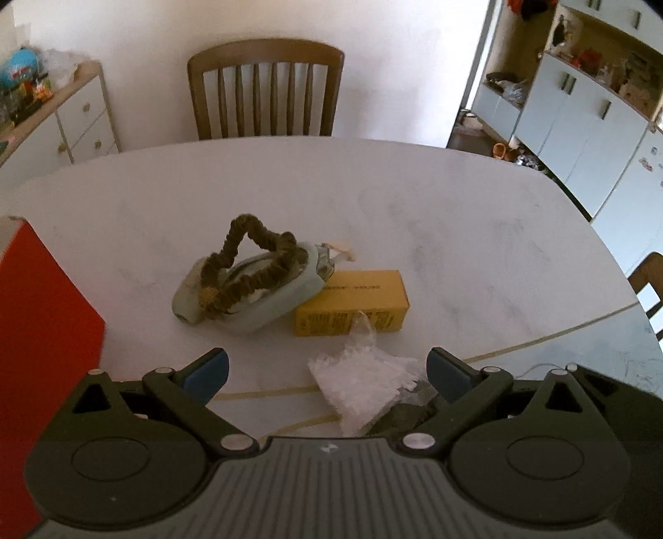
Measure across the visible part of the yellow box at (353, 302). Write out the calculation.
Physical size ≈ 6.5 cm
Edges: (303, 304), (408, 300)
Apparent size = √((408 − 303)² + (304 − 300)²) = 105 px
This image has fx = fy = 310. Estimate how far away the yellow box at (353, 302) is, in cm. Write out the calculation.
Distance from the camera = focal length × physical size ÷ apparent size = 310 × 6.5 ÷ 105 = 19.2 cm
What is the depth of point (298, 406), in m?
0.173
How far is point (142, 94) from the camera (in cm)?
74.6
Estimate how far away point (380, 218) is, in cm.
27.9
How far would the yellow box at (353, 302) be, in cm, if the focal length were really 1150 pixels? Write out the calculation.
Distance from the camera = focal length × physical size ÷ apparent size = 1150 × 6.5 ÷ 105 = 71.2 cm
